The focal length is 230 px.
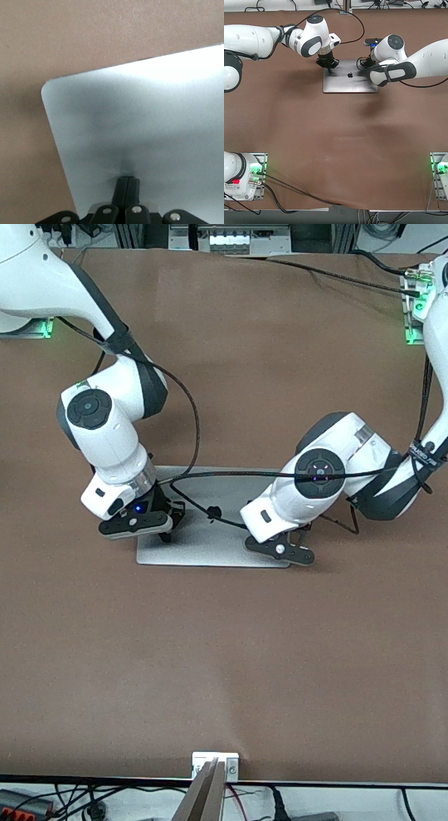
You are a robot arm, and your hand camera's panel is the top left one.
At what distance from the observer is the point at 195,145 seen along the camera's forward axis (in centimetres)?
16.4

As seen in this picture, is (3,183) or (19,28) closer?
(19,28)

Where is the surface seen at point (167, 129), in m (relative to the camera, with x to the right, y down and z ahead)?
(0.039, 0.012, 0.161)

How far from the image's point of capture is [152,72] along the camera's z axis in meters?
0.151

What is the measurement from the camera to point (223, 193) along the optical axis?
0.175m

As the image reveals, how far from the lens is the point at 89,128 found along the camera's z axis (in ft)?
0.525

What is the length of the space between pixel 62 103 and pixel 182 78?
0.264ft

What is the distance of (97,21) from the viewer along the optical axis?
0.151 metres

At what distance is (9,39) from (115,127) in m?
0.087

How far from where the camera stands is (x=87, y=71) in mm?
157

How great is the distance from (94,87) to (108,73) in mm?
13

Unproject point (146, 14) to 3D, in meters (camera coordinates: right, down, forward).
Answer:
(0.023, -0.064, 0.150)

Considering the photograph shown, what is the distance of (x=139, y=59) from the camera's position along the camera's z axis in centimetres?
15.7

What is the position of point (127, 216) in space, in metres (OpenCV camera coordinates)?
(0.008, 0.050, 0.112)

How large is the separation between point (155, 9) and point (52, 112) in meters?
0.095

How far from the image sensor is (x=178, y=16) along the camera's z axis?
0.494 feet

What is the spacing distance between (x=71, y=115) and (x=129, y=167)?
0.181 feet

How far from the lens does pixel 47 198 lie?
18.0 cm

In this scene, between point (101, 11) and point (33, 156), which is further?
point (33, 156)

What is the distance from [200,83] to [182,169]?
0.212 feet
